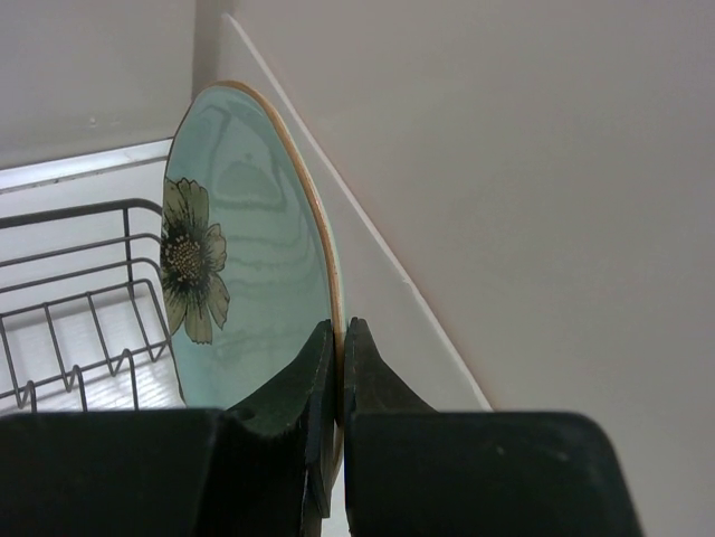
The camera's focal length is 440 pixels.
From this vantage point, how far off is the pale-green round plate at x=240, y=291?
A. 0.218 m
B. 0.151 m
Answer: A
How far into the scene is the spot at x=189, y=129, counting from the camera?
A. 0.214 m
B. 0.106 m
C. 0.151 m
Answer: A
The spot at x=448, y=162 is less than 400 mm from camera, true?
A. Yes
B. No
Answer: A
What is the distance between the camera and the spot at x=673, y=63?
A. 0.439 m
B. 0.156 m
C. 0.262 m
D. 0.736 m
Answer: B
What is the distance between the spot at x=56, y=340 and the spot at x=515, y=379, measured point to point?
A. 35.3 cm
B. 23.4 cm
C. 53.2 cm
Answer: A
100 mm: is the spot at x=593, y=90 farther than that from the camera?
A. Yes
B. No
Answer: A
